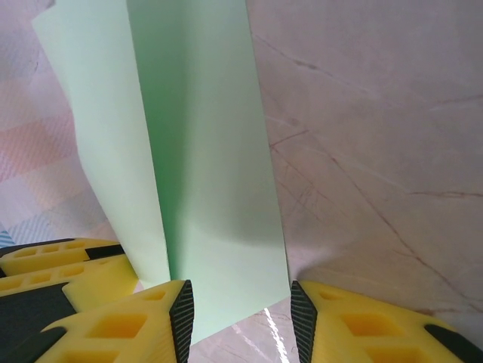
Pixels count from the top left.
### How far in front of the tool tip does the paper at (x=215, y=185) sit along the gripper's axis, ignoring sideways offset? No need to be exact.
15 millimetres.

### Find the gripper displacement, left-right and up-down in the camera view, that aligns it with the paper at (x=215, y=185). No need to be exact.
9 millimetres to the left / 31 millimetres up.

